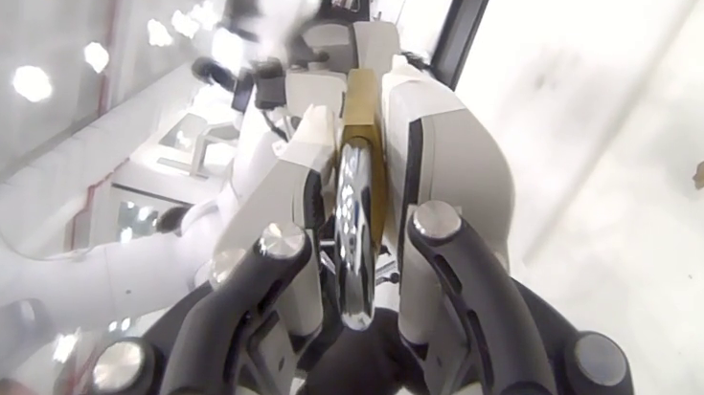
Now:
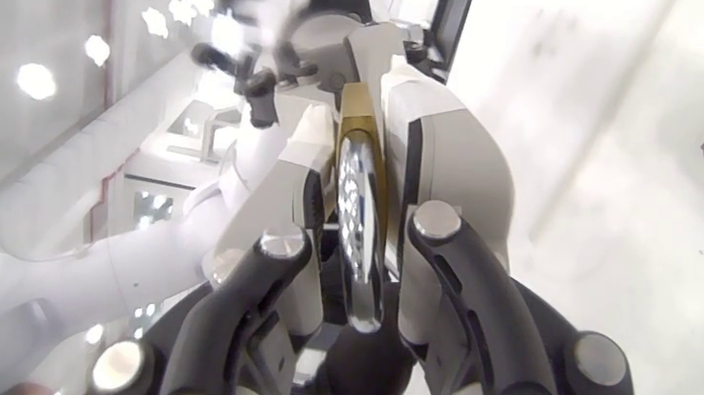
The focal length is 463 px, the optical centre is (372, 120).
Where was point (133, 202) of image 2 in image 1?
[118, 212]
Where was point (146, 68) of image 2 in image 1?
[143, 78]
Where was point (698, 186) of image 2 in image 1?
[690, 215]
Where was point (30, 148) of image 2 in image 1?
[18, 150]
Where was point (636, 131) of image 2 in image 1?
[632, 161]
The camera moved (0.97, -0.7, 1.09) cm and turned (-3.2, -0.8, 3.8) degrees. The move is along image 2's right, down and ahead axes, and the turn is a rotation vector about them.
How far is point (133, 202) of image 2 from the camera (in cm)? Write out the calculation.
Match in image 1: (118, 212)
Lens distortion: small
Without the rotation = (118, 212) rotated by (3.2, 0.8, -3.8) degrees = (135, 201)
Shift in x = 135 − 133 = 2 px, too small to triangulate
Depth ≈ 564.5 cm
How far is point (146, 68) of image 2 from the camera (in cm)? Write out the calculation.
Match in image 1: (143, 78)
Lens distortion: small
Without the rotation = (143, 78) rotated by (3.2, 0.8, -3.8) degrees = (147, 67)
Shift in x = 147 − 146 = 1 px, too small to triangulate
Depth ≈ 581.8 cm
